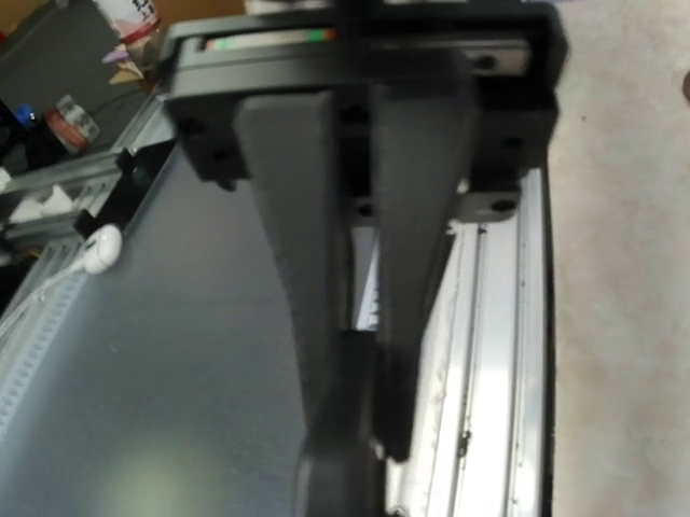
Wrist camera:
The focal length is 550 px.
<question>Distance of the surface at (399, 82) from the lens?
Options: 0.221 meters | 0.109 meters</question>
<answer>0.109 meters</answer>
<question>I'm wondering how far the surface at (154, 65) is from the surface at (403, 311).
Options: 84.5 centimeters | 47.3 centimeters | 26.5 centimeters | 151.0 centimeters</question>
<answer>84.5 centimeters</answer>
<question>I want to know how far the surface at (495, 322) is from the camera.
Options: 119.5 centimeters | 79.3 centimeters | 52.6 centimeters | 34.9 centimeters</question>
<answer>34.9 centimeters</answer>
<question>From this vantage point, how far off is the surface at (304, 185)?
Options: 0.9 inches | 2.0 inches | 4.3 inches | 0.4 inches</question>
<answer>4.3 inches</answer>
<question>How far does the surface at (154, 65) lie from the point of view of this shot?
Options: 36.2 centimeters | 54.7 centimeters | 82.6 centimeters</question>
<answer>82.6 centimeters</answer>
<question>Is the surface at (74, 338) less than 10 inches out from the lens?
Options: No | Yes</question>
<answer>No</answer>
